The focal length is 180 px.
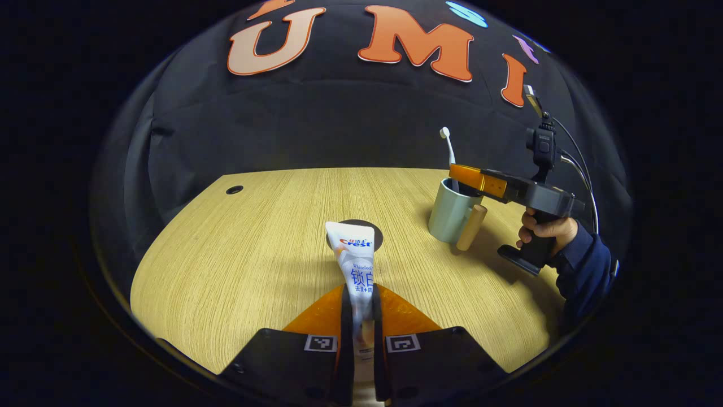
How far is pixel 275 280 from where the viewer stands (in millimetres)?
221

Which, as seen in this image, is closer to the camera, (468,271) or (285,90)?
(468,271)

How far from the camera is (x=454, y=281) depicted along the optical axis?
22.6 cm

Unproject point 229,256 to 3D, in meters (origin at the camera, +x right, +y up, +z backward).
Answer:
(-0.228, -0.096, -0.242)

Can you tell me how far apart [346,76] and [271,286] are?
61.0cm

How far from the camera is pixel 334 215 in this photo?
0.38m

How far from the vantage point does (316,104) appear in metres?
0.46

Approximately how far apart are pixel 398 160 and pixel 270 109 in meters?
0.50

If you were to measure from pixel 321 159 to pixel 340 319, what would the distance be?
60.6cm

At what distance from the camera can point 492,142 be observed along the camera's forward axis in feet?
1.81

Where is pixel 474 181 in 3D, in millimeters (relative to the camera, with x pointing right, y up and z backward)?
(156, 41, -211)

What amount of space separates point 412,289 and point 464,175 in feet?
0.65

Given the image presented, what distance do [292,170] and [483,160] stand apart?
767 millimetres

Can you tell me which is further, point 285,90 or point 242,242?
point 285,90

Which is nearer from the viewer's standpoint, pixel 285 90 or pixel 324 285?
pixel 324 285

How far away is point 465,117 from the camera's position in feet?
1.56

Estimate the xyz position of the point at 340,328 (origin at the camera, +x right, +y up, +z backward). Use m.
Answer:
(-0.011, -0.071, -0.074)

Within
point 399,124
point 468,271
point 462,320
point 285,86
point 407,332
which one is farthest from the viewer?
point 399,124

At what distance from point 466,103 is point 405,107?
21.9 centimetres

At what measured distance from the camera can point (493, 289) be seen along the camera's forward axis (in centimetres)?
20.0

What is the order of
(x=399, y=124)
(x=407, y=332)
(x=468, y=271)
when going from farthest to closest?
1. (x=399, y=124)
2. (x=468, y=271)
3. (x=407, y=332)

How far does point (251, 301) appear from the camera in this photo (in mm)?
180

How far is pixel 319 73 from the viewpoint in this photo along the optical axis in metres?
0.38
